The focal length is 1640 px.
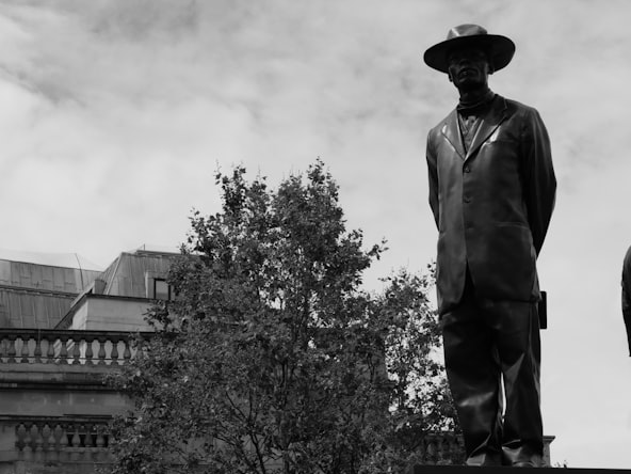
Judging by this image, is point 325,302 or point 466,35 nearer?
point 466,35

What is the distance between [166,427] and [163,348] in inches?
59.5

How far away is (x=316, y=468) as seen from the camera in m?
25.2

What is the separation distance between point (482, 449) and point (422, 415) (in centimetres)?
1687

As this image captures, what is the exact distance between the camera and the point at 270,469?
27.8m

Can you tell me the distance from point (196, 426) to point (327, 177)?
5312 mm

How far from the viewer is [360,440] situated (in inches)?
990

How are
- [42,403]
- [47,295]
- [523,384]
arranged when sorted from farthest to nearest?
[47,295] → [42,403] → [523,384]

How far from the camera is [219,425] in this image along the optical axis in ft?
83.4

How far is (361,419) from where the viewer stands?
25690 millimetres

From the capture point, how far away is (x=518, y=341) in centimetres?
893

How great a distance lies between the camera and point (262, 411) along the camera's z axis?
25462mm

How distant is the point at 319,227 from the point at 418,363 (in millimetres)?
2780

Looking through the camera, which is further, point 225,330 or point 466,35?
point 225,330

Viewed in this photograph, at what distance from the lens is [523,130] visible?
920 centimetres

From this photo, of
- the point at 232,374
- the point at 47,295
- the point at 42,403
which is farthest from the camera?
the point at 47,295

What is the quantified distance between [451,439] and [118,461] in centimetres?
535

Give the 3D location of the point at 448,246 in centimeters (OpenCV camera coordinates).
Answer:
(74, 5, 916)

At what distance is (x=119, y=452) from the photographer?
26.2 metres

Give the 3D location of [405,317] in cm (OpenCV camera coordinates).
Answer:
(147, 131, 2666)

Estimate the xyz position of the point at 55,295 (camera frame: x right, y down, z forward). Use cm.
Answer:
(-776, 174, 4937)

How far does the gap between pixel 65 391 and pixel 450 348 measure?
24.9 meters

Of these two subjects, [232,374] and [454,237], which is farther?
[232,374]
